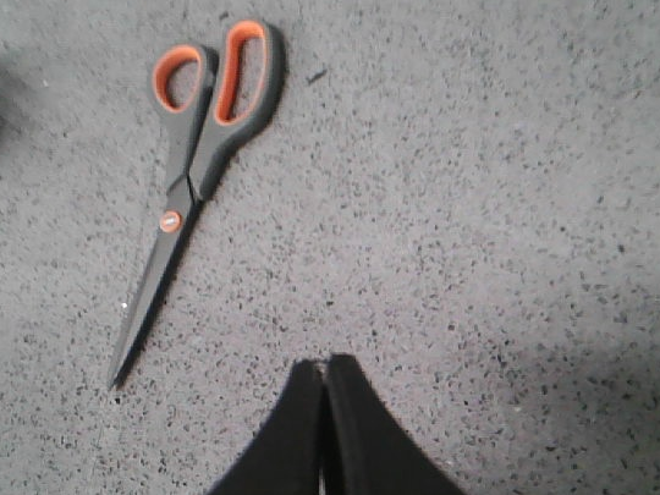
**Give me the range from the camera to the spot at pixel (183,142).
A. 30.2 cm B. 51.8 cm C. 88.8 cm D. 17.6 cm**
A

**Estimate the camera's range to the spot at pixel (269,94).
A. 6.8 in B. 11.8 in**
B

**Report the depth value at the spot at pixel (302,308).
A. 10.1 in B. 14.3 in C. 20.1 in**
A

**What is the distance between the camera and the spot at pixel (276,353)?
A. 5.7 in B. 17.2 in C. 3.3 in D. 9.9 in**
D

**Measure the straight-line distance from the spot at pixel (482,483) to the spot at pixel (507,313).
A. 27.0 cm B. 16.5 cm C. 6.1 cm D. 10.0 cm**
C

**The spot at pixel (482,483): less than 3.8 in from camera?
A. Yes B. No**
B

